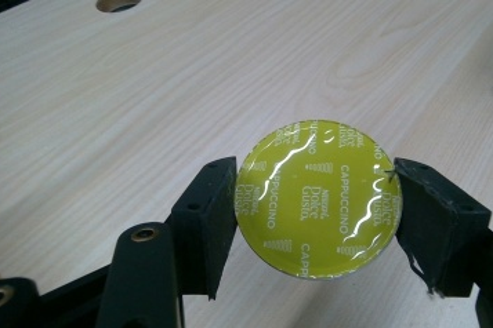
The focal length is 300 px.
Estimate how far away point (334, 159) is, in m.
0.09
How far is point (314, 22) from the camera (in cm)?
28.6
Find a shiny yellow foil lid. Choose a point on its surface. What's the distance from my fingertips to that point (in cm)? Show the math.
Where the fingertips would meet: at (314, 185), depth ≈ 11.4 cm
Shiny yellow foil lid: at (318, 203), depth ≈ 8.3 cm
Ahead = object depth − fingertip depth = 8.3 − 11.4 = -3.1 cm
Right of the fingertips ≈ -0.1 cm
Down from the fingertips ≈ 0.3 cm
Total distance = √(ahead² + right² + down²) = √((-3.1)² + (-0.1)² + 0.3²) = 3.1 cm
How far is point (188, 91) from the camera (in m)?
0.24
